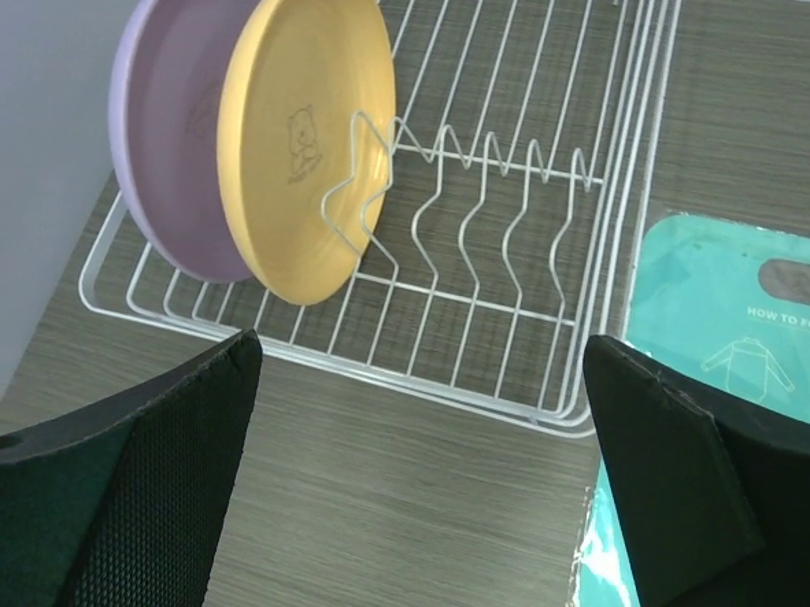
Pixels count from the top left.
In which horizontal direction in the image should the gripper be moved to increase its clearance from the dish rack seen at (522, 140)? Format: JSON
=> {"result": "left"}
Image-space vertical direction of the dish rack seen at (522, 140) relative to the lilac plate seen at (184, 28): up or down? Format: JSON
=> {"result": "down"}
Seen in this image, does the lilac plate seen at (184, 28) lie right or left of the gripper? Format: JSON
=> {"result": "left"}
What lateral direction should the gripper take to retreat from the yellow plate seen at (311, 59)? Format: JSON
=> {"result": "right"}
When the dish rack seen at (522, 140) is moved over to the lilac plate seen at (184, 28), does it end up farther from the camera or closer to it? Format: JSON
=> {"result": "closer"}
